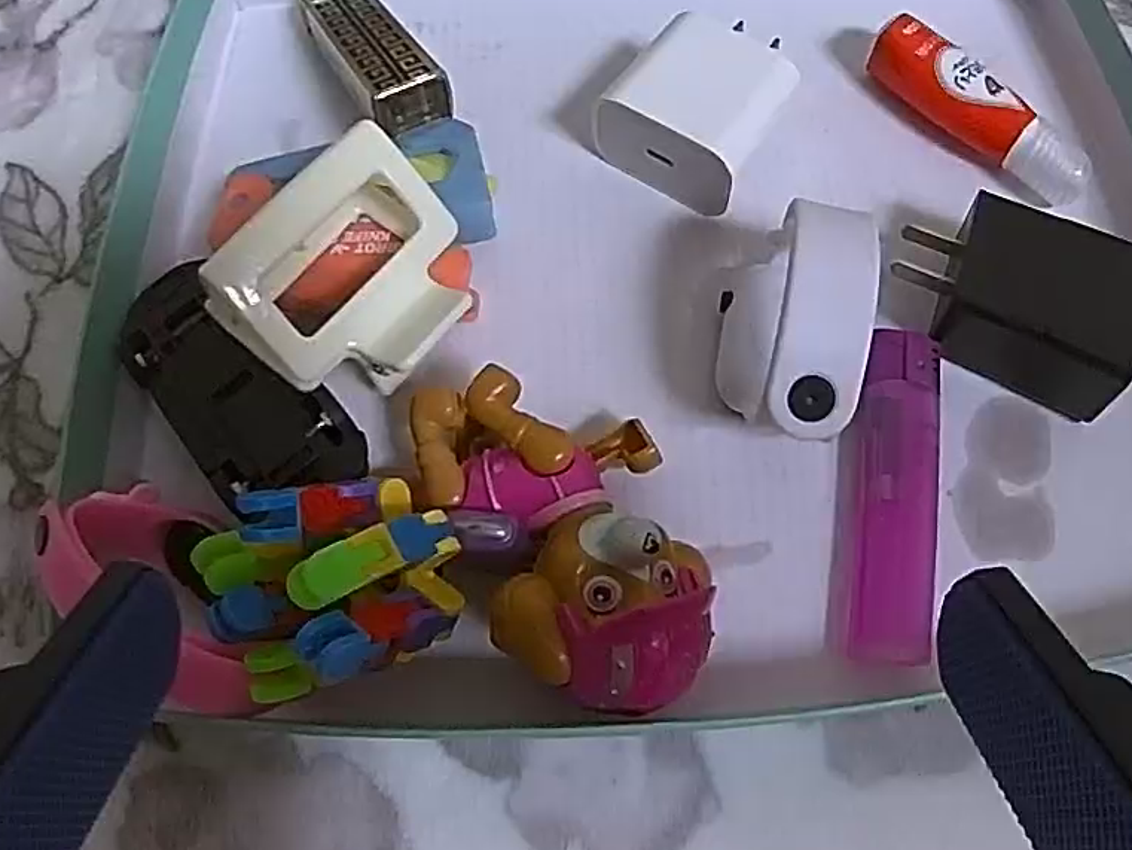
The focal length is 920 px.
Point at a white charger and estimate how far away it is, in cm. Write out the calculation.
Location: (702, 94)
Opposite edges: (628, 68), (759, 140)
Size in the image = √((759 - 628)² + (140 - 68)²) = 149 px
True size ≈ 3.8 cm
Depth = focal length · true size / size in the image = 920 · 3.8 / 149 = 23.5 cm
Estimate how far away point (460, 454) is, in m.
0.19
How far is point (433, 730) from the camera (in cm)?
15.8
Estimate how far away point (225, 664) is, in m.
0.15
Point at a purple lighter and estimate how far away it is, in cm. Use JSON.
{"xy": [885, 538], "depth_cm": 18.7}
